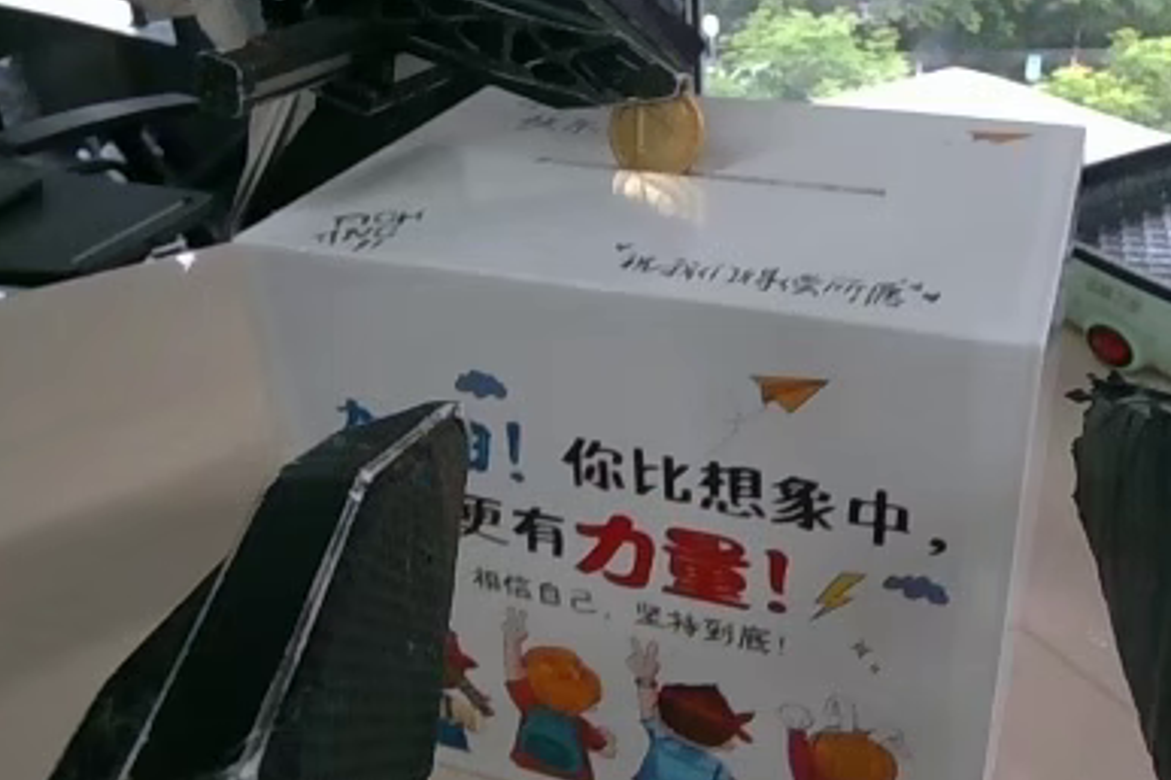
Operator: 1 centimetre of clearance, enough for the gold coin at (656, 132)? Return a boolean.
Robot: False
